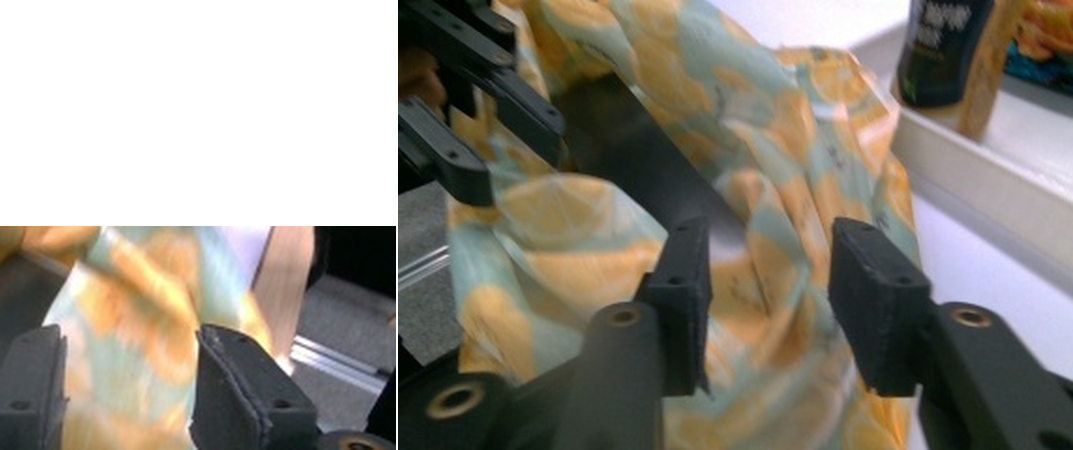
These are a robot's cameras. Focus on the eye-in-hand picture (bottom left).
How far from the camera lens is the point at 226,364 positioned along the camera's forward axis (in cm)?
9.2

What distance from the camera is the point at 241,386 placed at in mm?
86

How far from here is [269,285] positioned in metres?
0.332

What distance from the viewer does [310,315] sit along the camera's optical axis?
58.60 inches

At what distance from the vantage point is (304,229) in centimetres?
40.2

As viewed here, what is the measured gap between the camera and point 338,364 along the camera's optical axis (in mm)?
1377

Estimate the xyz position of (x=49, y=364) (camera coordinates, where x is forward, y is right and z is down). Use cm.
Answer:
(8.4, -2.5, 0.5)

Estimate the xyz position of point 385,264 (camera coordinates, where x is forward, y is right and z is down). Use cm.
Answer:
(140.4, 45.4, -18.5)

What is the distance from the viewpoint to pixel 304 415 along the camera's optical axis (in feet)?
0.255

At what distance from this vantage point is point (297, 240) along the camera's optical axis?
15.15 inches

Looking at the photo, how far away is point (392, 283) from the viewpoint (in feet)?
4.692

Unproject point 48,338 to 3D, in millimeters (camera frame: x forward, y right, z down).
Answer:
(94, -29, 0)
